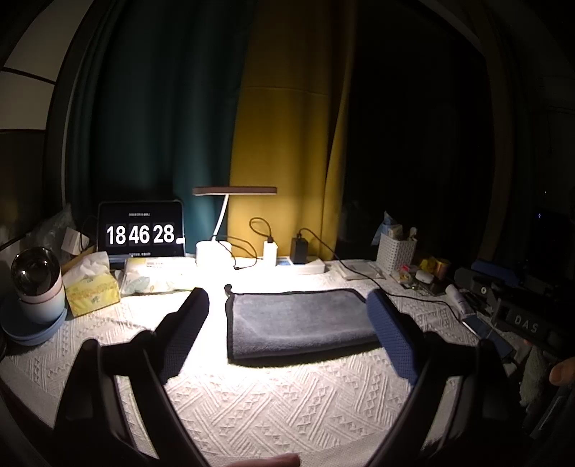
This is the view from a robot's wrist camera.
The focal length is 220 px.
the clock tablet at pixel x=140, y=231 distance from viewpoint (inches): 18.9
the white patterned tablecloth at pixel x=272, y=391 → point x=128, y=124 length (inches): 27.2
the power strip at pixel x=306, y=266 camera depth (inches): 24.0
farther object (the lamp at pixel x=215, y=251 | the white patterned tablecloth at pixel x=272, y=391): lamp
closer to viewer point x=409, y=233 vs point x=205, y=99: point x=205, y=99
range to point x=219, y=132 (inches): 20.4
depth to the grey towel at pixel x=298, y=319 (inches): 15.8
